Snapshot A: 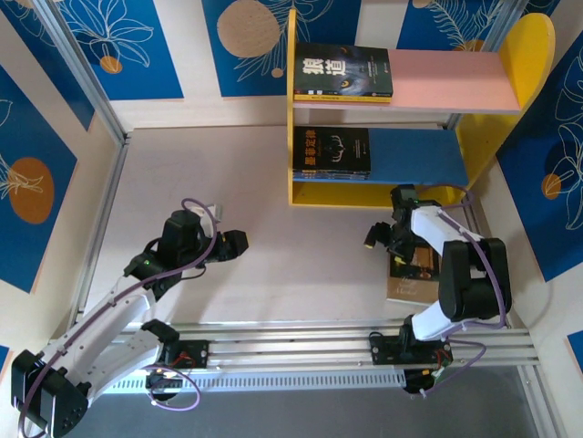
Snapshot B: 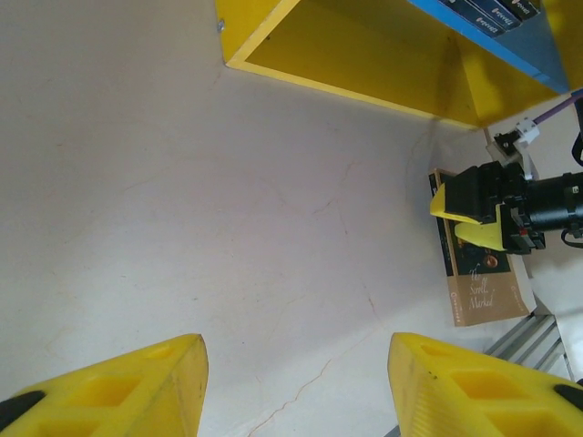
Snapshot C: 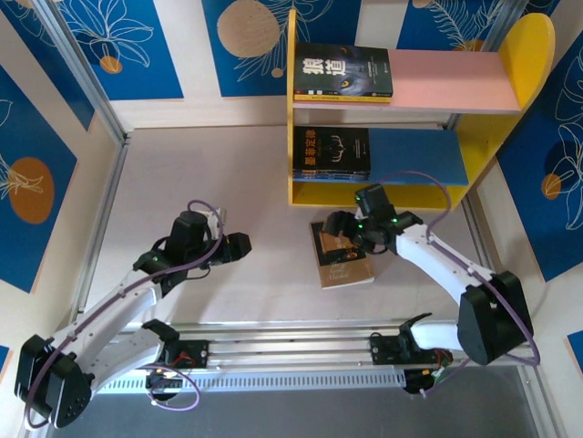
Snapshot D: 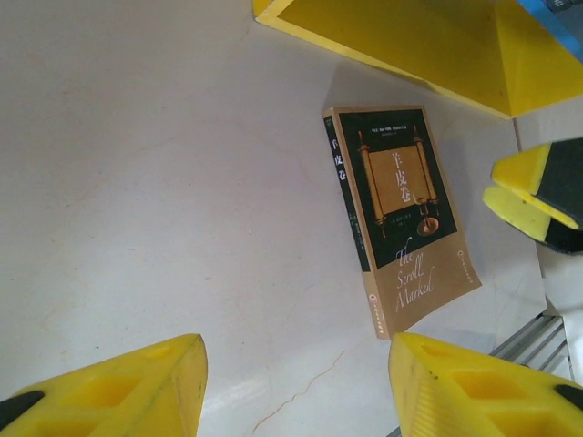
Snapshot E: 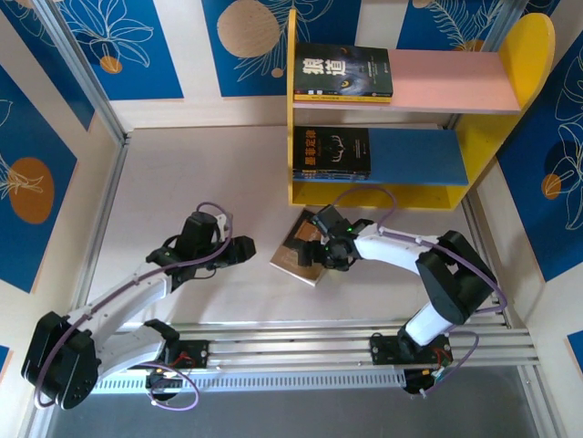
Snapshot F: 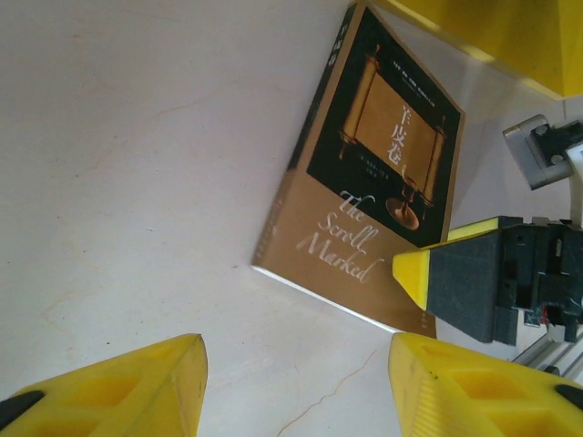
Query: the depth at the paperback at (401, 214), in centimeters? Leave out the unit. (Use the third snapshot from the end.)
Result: 34.2
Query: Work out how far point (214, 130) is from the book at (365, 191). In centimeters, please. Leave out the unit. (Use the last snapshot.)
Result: 10.8
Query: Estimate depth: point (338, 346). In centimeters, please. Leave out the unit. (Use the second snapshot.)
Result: 32.3
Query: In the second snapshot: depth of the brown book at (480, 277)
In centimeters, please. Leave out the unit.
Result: 49.0
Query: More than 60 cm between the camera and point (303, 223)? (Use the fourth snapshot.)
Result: no
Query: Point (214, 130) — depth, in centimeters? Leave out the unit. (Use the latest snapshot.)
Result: 19.3
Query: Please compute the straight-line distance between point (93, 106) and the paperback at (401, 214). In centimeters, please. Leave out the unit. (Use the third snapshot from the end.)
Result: 26.5
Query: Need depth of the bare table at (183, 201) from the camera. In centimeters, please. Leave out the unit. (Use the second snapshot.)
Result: 26.3
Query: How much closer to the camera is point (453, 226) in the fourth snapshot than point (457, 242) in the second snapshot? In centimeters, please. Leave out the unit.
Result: 9.0
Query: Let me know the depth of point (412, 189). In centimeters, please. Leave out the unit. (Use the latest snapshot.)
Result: 27.6
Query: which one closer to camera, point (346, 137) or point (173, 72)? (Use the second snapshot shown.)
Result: point (173, 72)
